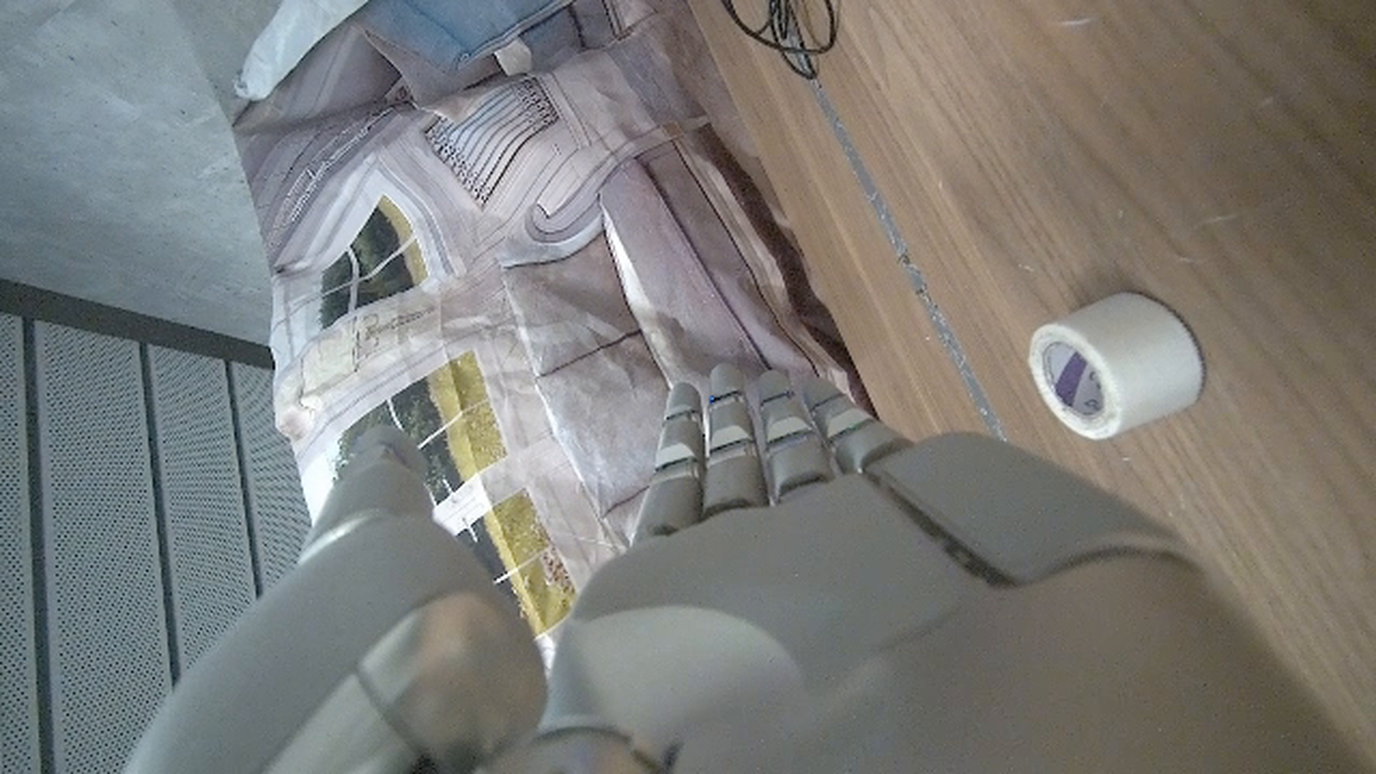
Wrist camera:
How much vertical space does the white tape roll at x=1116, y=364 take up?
approximately 2.6 centimeters
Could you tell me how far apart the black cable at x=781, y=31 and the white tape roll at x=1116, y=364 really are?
approximately 32.6 centimeters
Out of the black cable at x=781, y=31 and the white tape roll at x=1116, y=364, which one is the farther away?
the black cable
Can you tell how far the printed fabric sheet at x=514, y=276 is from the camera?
approximately 69.1 centimeters
